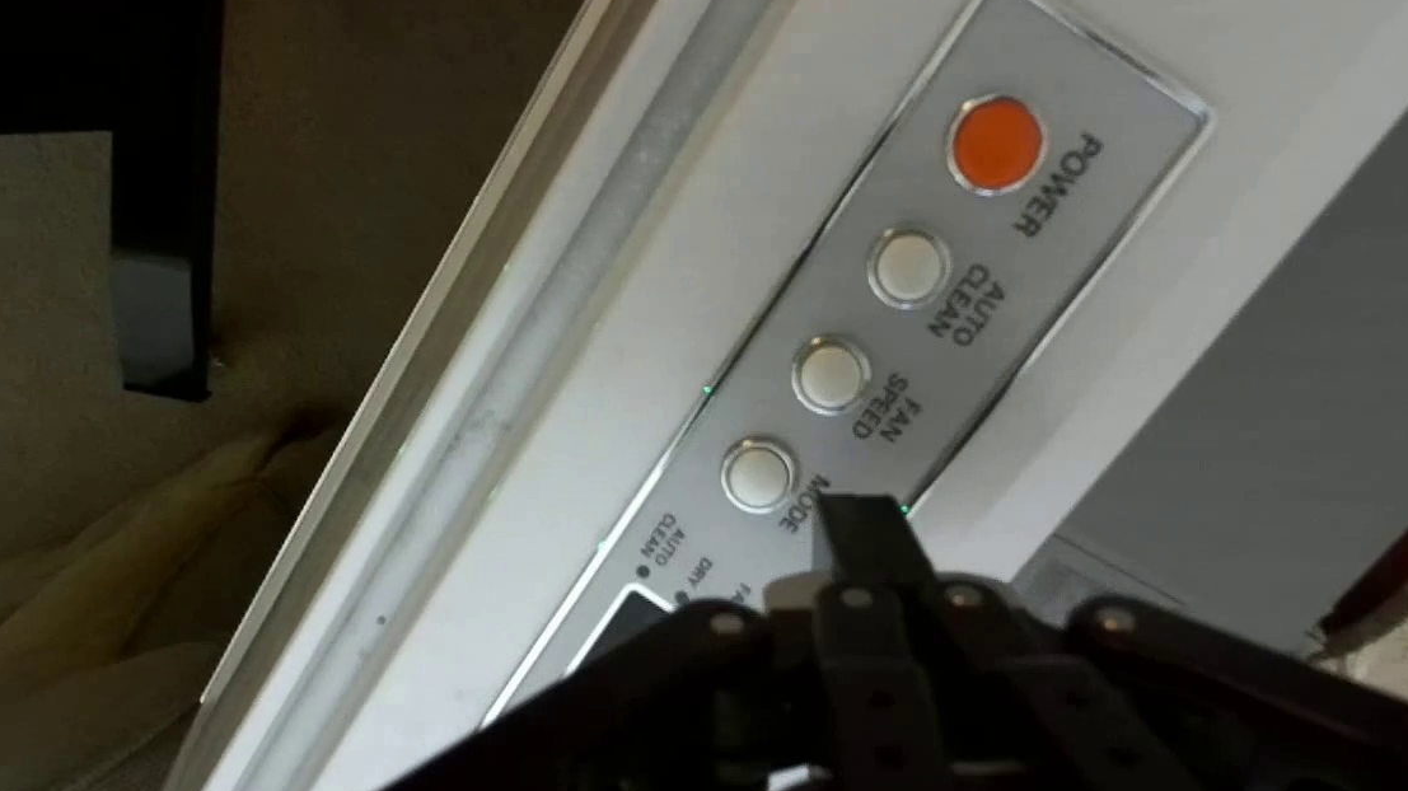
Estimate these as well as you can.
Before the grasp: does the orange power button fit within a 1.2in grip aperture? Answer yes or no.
Yes.
